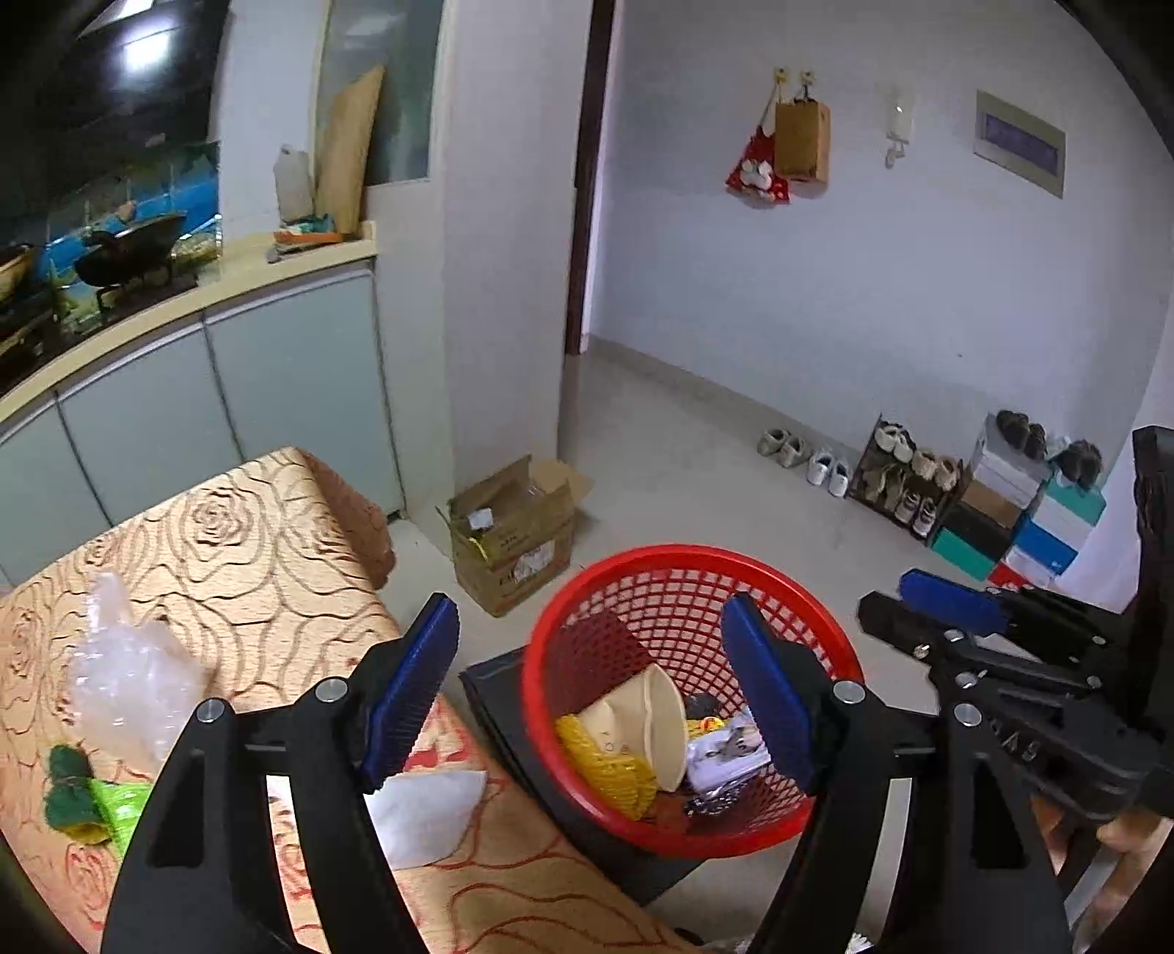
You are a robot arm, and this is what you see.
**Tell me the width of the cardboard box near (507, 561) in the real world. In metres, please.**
0.382

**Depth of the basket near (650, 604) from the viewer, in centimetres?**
32.1

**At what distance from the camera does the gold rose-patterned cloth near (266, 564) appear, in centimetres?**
24.4

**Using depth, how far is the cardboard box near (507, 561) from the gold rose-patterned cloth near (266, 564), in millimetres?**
714

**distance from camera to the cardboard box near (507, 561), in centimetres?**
94.9

